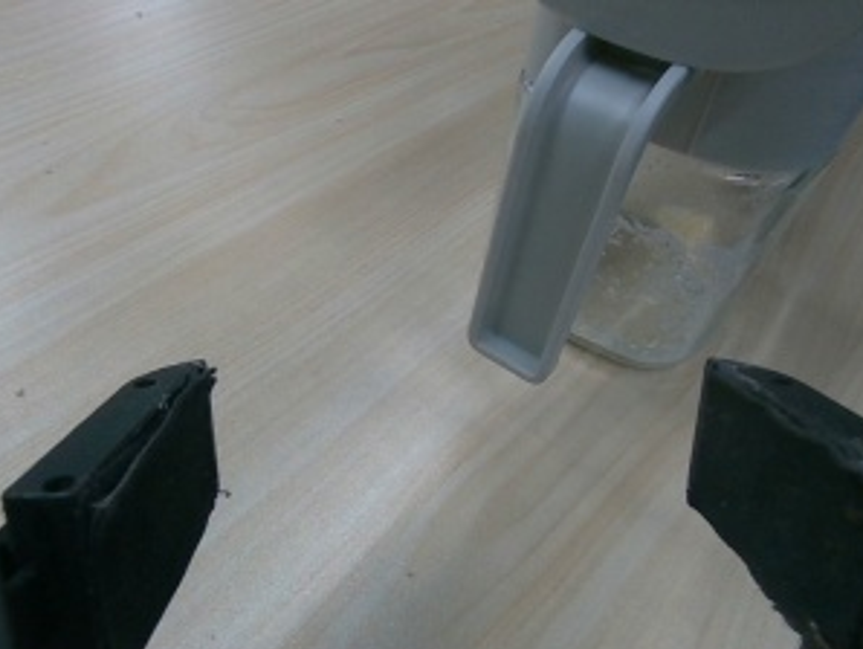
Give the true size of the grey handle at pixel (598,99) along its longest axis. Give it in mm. Approximately 68 millimetres.
